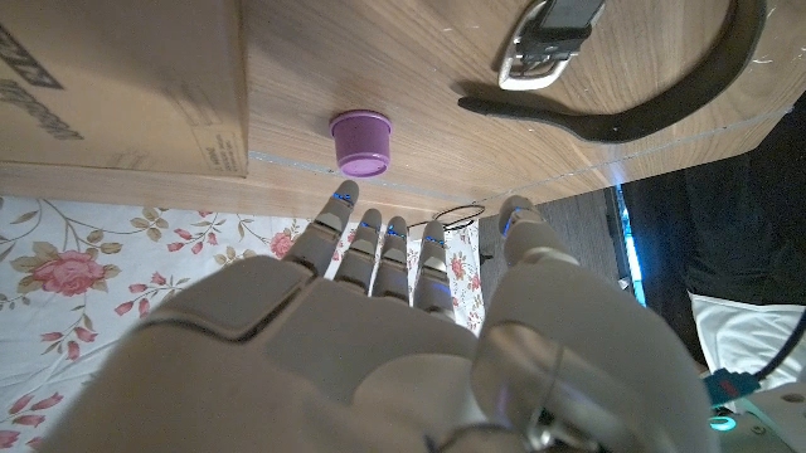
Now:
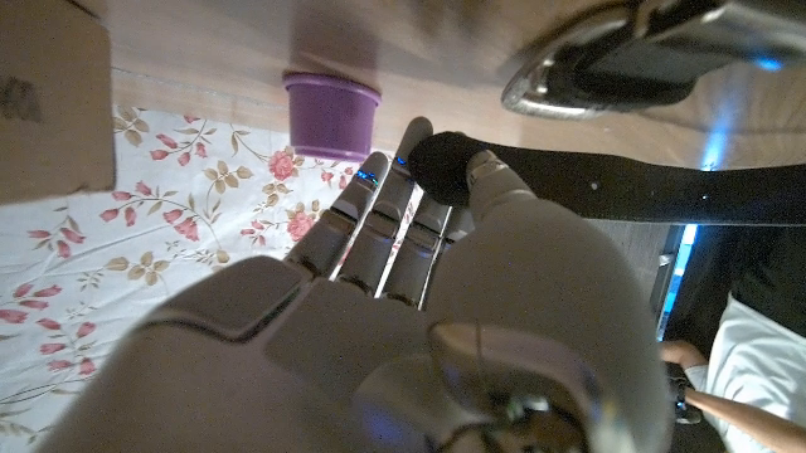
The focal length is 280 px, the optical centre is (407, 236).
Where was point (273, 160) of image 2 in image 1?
[274, 241]
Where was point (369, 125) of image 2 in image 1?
[387, 140]
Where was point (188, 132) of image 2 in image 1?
[202, 225]
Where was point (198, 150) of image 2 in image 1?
[210, 239]
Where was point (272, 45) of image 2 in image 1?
[344, 84]
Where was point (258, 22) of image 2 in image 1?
[348, 64]
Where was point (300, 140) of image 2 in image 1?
[348, 152]
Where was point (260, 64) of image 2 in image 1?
[324, 106]
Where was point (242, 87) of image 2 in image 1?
[292, 141]
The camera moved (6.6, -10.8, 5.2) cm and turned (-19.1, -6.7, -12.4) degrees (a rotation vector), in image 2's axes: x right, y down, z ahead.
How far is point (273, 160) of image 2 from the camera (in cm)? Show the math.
Same point in image 1: (274, 241)
Lens distortion: small
With the camera's turn undone = (274, 241) rotated by (19.1, 6.7, 12.4) degrees = (317, 121)
Parallax in x = 317 − 273 = 44 px
Pixels from centre = 317 − 407 = -90 px
Depth = (focal length × move right − pixels from centre × move ahead) ÷ parallax = (280 × 6.6 − (-90) × 5.2) ÷ 44 = (1848 − (-468)) ÷ 44 = 2316 ÷ 44 = 52.6 cm
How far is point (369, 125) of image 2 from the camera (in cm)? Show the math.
Same point in image 1: (387, 140)
Lens distortion: small
With the camera's turn undone = (387, 140) rotated by (19.1, 6.7, 12.4) degrees = (456, 18)
Parallax in y = 18 − 125 = -107 px
Pixels from centre = 18 − 236 = -218 px
Depth = (focal length × move down − pixels from centre × move ahead) ÷ parallax = (280 × (-10.8) − (-218) × 5.2) ÷ (-107) = (-3024 − (-1133.6)) ÷ (-107) = -1890.4 ÷ (-107) = 17.7 cm
